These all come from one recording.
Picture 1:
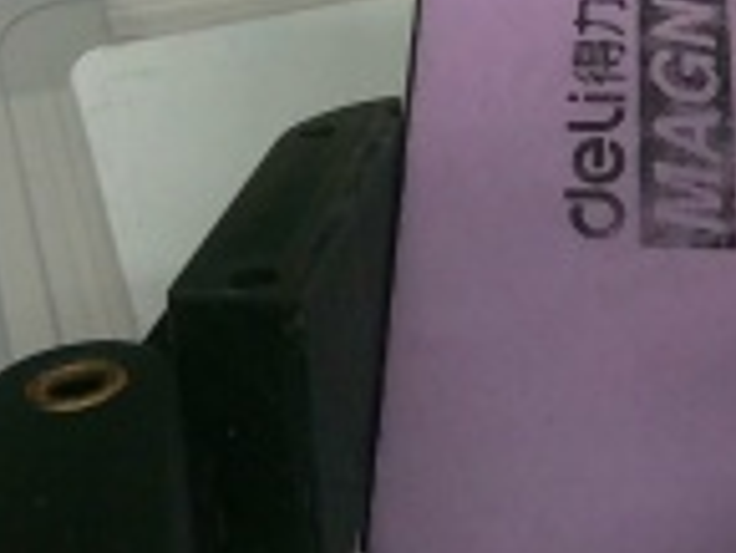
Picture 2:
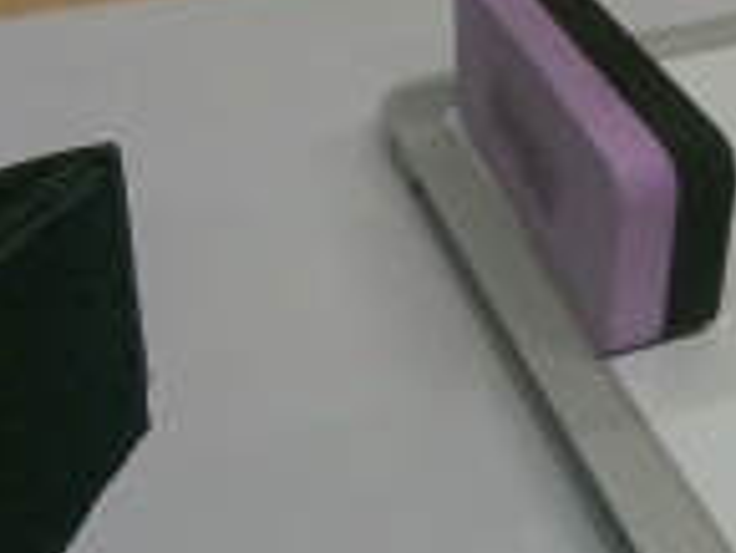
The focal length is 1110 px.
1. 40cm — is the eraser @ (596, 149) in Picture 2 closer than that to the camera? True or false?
true
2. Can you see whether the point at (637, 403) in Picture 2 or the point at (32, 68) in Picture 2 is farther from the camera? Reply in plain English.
Between the point at (637, 403) in Picture 2 and the point at (32, 68) in Picture 2, the more distant from the lens is the point at (32, 68) in Picture 2.
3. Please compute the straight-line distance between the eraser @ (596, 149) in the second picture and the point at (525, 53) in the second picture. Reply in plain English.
The distance of the eraser @ (596, 149) in the second picture from the point at (525, 53) in the second picture is about 4.2cm.
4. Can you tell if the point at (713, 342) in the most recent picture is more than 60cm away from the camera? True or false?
false
